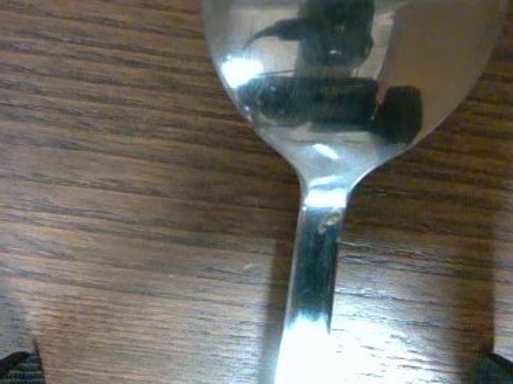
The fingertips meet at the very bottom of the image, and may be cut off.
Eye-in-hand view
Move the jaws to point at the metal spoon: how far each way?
right by 15 millimeters and up by 67 millimeters
